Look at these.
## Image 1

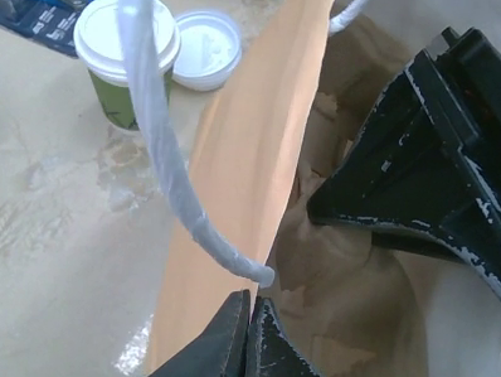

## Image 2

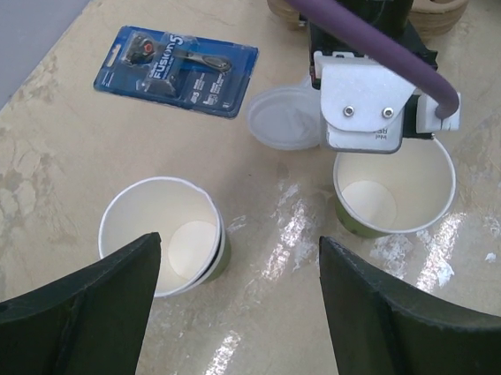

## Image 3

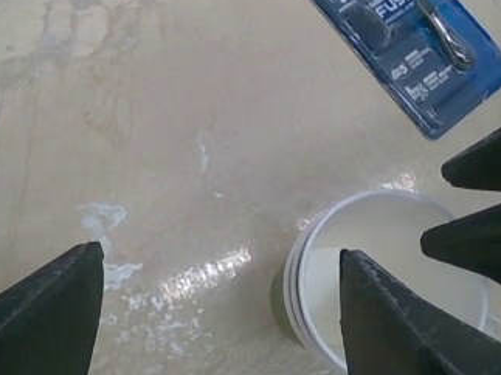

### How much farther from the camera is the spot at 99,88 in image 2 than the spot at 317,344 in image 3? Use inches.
7.0 inches.

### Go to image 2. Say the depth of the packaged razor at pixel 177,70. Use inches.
Roughly 16.2 inches.

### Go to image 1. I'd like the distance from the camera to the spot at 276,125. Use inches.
Roughly 6.1 inches.

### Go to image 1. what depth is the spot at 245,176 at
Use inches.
Roughly 6.7 inches.

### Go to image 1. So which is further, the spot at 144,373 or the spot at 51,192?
The spot at 51,192.

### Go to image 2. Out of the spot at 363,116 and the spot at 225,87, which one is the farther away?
The spot at 225,87.

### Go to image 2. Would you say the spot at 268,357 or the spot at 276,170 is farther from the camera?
The spot at 276,170.

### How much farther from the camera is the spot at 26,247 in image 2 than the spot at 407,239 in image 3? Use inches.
3.8 inches.

